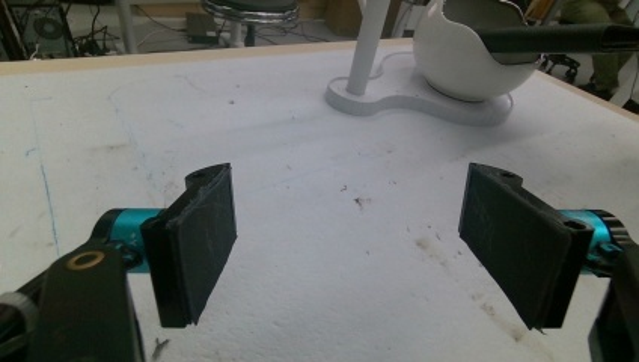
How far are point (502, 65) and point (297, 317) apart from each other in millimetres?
300

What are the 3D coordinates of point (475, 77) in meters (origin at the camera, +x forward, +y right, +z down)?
(0.327, 0.159, -0.103)

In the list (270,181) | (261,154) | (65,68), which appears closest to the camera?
(270,181)

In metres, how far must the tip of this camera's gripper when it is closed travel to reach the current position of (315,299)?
0.078

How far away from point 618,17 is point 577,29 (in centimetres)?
328.0

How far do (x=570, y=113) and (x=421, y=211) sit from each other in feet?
1.203

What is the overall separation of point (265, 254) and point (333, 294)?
0.043 metres

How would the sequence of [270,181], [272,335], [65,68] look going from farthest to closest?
1. [65,68]
2. [270,181]
3. [272,335]

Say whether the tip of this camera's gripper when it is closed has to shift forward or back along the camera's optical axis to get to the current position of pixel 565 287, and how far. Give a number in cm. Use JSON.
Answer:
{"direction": "back", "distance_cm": 4.3}

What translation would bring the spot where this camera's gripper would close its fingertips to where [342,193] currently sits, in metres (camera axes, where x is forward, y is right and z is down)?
(0.120, 0.007, 0.003)

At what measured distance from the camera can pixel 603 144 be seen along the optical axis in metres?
0.391

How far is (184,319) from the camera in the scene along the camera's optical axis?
0.240 ft

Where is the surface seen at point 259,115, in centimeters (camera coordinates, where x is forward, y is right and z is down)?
(29.1, -5.2, -5.8)

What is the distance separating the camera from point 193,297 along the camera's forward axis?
7.5 centimetres

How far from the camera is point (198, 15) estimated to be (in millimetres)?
1987

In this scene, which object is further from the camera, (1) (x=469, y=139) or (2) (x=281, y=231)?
(1) (x=469, y=139)

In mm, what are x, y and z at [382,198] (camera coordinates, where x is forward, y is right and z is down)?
(237, 46, 13)

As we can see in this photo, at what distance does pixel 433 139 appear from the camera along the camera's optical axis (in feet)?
1.040

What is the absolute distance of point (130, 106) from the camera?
0.870 feet

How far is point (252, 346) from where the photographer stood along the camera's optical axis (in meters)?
0.144

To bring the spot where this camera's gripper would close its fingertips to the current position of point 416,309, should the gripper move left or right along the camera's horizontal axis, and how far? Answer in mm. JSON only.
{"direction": "right", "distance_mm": 42}

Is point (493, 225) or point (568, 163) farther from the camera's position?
point (568, 163)

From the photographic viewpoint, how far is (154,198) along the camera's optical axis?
19.7 cm

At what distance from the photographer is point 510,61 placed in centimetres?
31.1

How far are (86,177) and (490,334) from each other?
9.81 inches

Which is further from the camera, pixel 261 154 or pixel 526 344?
pixel 261 154

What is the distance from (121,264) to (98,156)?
0.191 metres
